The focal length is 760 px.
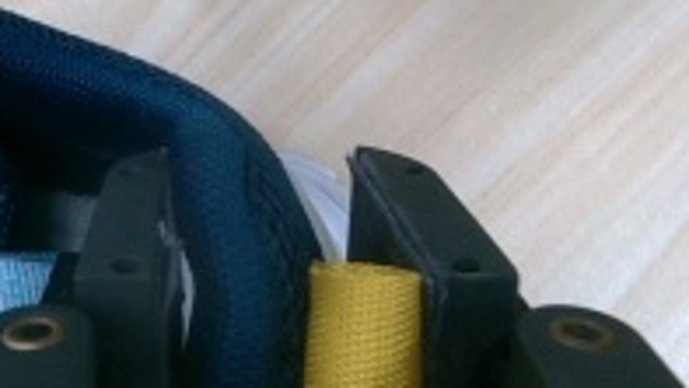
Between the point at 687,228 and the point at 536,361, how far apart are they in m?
0.145

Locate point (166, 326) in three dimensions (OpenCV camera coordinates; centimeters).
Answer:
(-1.8, 1.3, 7.4)

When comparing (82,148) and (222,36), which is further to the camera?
(222,36)

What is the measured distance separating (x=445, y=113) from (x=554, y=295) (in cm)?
5.0

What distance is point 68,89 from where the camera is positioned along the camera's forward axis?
100 millimetres

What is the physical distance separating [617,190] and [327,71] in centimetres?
7.6

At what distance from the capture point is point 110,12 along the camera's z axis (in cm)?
18.0

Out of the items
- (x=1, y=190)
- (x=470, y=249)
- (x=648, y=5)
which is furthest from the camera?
(x=648, y=5)

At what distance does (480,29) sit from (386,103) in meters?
0.031

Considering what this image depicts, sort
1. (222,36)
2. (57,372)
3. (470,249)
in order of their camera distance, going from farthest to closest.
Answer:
(222,36) → (470,249) → (57,372)

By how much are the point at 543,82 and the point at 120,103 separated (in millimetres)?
129

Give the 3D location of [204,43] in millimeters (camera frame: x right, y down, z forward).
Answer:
(-35, -37, 184)

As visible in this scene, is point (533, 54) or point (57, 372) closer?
point (57, 372)

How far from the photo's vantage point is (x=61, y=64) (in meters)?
0.099

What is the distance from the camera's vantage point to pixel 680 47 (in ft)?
0.688

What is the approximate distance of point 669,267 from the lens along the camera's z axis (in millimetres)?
200

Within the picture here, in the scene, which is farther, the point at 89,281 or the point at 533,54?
the point at 533,54

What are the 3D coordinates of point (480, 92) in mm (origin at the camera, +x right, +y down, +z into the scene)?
(32, -25, 197)

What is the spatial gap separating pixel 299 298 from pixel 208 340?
0.46 inches

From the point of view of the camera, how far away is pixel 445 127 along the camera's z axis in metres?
0.194

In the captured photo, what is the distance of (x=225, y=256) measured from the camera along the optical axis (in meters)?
0.088

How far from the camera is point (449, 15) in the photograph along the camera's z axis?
0.652 feet

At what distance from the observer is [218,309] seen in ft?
0.279
